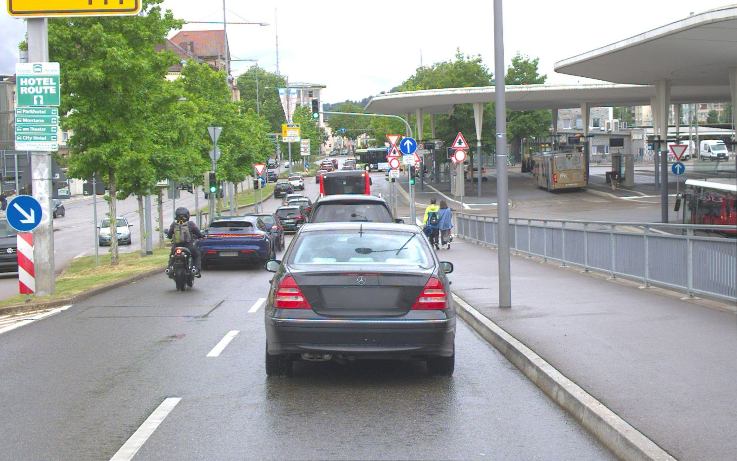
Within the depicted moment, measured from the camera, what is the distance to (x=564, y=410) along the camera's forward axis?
10092 millimetres

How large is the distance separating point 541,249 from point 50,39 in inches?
513

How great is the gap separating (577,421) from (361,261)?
8.69ft

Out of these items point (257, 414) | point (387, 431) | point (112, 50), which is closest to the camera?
point (387, 431)

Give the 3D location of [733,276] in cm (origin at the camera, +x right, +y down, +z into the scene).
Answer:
(454, 62, 1622)

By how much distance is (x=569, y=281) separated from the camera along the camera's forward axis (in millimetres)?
22937

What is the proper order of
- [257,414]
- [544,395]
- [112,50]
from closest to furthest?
[257,414], [544,395], [112,50]

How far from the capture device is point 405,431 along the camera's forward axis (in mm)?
9076

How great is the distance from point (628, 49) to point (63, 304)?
30.2m

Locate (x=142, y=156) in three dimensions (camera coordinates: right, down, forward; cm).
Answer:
(-550, -170, 3233)

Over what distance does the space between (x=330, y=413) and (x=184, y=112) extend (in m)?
33.4

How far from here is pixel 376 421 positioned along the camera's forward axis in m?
9.38

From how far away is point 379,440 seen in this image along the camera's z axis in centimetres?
872

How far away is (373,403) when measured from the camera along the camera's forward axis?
1032 cm

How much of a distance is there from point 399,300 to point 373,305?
0.72 feet

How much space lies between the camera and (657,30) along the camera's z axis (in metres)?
43.1

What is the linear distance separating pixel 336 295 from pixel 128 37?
888 inches

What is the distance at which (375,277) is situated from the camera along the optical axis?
35.6 feet

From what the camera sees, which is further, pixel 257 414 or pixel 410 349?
pixel 410 349

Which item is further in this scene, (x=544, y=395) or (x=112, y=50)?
(x=112, y=50)

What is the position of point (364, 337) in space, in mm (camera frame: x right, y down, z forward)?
(-16, 901, 10744)

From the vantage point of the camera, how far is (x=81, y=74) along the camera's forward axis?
3227 cm

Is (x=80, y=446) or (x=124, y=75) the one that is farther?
(x=124, y=75)
